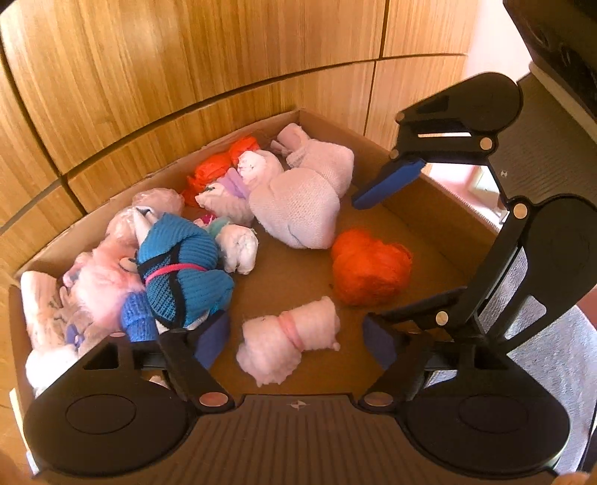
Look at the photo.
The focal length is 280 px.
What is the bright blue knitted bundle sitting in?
It is sitting in an open cardboard box with other bundles.

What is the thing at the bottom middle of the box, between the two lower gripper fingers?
A pale pink fabric roll with a pink band

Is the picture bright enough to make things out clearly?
Yes, the scene is brightly lit and the main things are easy to make out, though the image looks a little soft.

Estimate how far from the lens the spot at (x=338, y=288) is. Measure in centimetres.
16.5 cm

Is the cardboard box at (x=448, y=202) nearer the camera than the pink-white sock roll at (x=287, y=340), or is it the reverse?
The pink-white sock roll

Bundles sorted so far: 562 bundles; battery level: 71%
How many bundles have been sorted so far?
So far, 562 bundles have been sorted.

